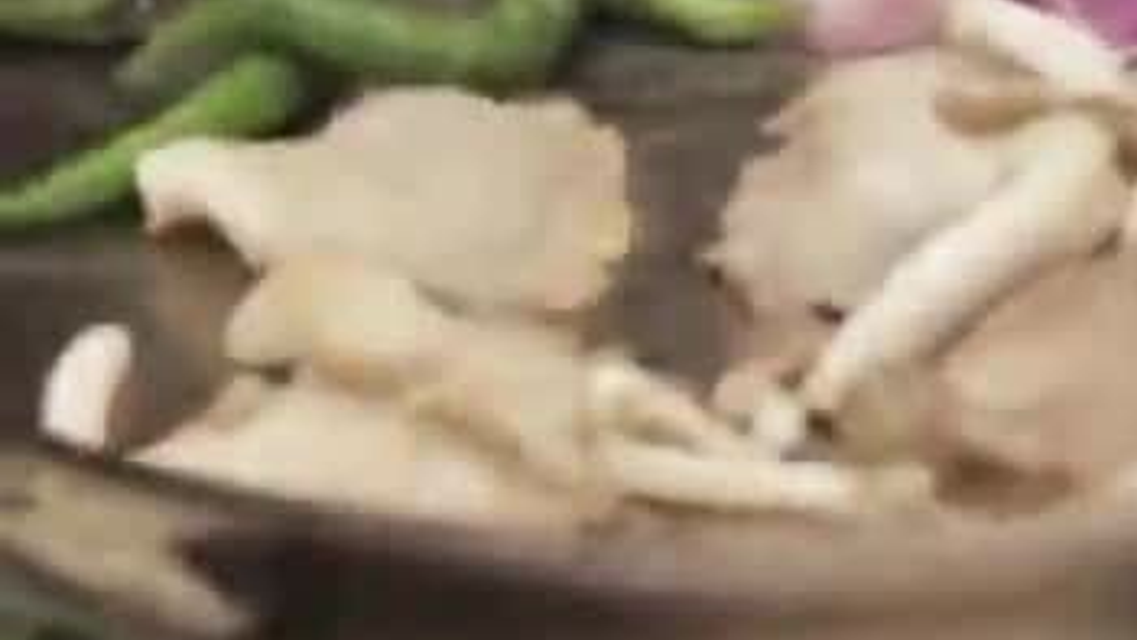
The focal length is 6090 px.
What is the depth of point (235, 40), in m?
0.814
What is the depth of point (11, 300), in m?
0.781
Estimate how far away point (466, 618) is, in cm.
62.1
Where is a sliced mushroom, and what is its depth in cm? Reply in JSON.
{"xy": [423, 199], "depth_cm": 78.1}
